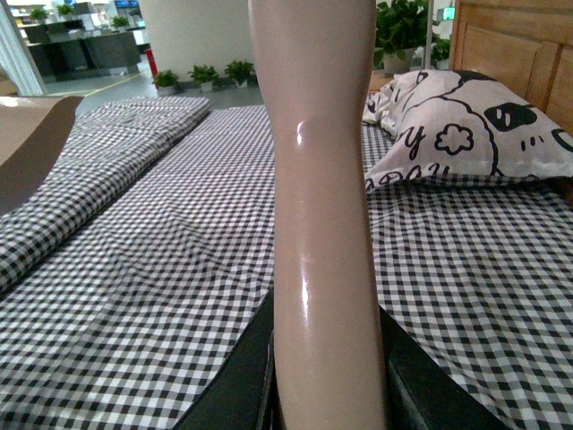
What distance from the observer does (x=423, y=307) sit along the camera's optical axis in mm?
499

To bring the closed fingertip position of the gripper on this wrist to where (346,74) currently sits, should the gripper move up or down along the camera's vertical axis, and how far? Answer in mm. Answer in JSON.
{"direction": "up", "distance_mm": 63}

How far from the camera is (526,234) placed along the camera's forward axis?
0.607 meters

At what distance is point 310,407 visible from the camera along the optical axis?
66 millimetres

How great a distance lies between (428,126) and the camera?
2.351 feet

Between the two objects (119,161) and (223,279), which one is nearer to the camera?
(223,279)

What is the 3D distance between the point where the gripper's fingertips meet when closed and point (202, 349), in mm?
428

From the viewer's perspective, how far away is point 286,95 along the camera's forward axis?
0.101 m

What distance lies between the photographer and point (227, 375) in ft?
0.224

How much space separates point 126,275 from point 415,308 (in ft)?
1.629

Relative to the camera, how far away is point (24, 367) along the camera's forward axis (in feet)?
1.641

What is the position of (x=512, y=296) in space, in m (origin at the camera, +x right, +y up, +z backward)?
(0.317, -0.109, -0.495)

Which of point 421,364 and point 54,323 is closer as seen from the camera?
point 421,364

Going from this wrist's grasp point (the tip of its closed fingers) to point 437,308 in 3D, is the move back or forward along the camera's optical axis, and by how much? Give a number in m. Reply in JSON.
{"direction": "forward", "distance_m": 0.394}

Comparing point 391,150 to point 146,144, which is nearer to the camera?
point 391,150

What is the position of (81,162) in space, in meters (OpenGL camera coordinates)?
(-0.608, 0.167, -1.049)

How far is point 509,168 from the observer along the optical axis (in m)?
0.685

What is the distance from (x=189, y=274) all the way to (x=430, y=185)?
54.6 cm

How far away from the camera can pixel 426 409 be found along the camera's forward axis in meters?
0.061

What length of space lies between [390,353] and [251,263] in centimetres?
56.7

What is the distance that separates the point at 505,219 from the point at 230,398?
2.360 ft

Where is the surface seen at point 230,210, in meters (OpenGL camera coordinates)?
(-0.127, 0.020, -0.816)

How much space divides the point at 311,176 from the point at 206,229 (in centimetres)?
68.8

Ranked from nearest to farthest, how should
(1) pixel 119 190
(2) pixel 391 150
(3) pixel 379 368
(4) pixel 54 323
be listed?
1. (3) pixel 379 368
2. (4) pixel 54 323
3. (2) pixel 391 150
4. (1) pixel 119 190

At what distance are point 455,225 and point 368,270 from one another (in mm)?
646

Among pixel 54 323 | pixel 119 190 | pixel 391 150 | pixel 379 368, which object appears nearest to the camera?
pixel 379 368

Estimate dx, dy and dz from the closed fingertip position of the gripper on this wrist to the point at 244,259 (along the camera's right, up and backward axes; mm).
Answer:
(-83, -51, -548)
